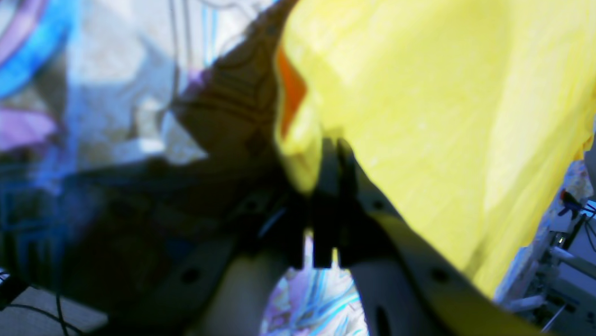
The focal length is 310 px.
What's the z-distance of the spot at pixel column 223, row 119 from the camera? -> about 8.9 cm
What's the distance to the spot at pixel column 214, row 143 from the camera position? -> about 9.0 cm
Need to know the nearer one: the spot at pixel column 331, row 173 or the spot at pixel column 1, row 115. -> the spot at pixel column 1, row 115
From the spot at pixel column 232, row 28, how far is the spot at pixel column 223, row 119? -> about 2.4 cm
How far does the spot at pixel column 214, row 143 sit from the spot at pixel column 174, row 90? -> about 1.8 cm
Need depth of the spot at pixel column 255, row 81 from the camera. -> about 9.2 cm
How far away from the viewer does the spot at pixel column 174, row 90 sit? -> about 7.9 cm
